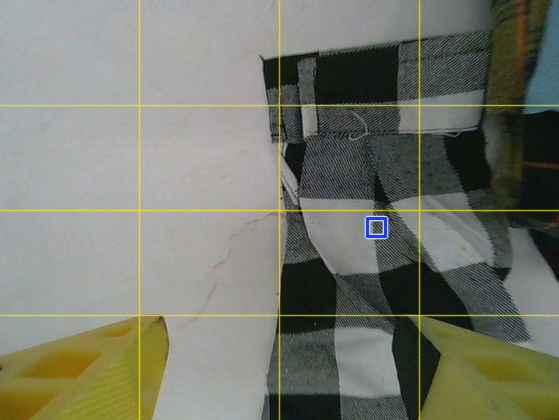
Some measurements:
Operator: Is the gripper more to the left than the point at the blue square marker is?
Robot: yep
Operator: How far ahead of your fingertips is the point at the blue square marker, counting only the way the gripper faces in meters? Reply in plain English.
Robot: The fingertips would draw even with the point at the blue square marker after a forward move of 0.080 m.
